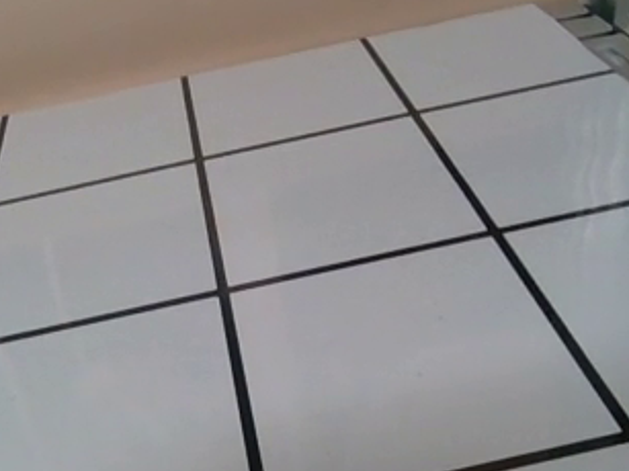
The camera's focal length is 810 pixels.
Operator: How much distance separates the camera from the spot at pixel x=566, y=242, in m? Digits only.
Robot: 0.290
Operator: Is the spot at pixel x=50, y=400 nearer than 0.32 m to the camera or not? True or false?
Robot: True
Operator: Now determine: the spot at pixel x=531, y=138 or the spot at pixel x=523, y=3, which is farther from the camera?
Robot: spot at pixel x=523, y=3
